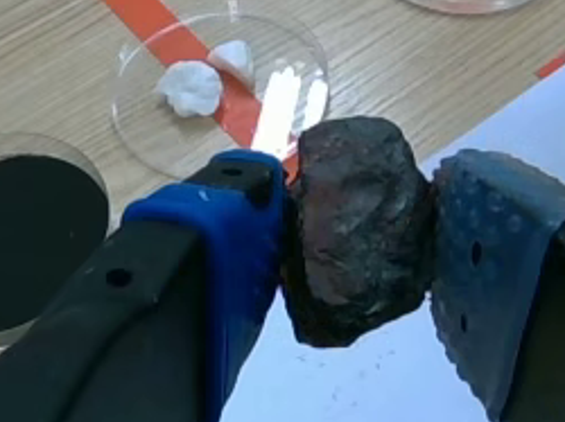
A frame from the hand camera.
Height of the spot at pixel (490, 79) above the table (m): 0.00
